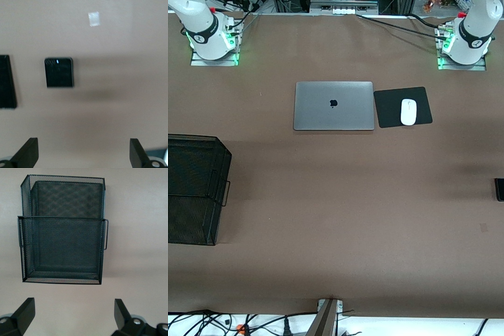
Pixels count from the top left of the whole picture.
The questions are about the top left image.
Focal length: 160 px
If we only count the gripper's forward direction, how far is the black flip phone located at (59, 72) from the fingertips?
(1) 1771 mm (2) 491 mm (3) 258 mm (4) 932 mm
(3) 258 mm
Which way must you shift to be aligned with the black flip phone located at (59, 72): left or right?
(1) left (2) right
(1) left
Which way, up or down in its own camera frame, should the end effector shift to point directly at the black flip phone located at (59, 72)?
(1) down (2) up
(2) up
